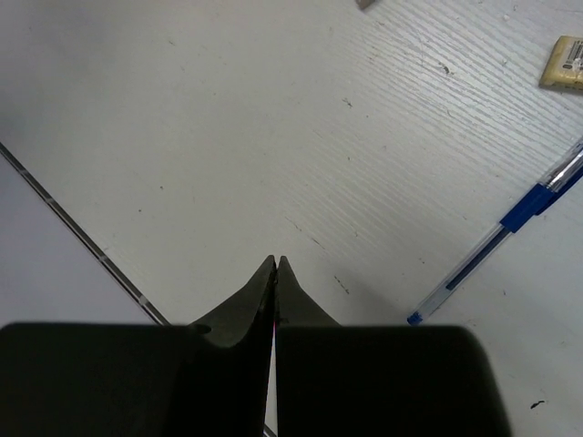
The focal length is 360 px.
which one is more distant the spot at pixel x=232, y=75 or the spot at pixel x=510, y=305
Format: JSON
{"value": "spot at pixel x=232, y=75"}

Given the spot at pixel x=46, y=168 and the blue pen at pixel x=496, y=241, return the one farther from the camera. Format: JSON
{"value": "spot at pixel x=46, y=168"}

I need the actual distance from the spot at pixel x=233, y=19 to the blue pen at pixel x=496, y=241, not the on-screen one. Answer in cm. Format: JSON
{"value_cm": 23.9}

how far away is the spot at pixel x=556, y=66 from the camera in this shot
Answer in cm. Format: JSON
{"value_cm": 18.1}

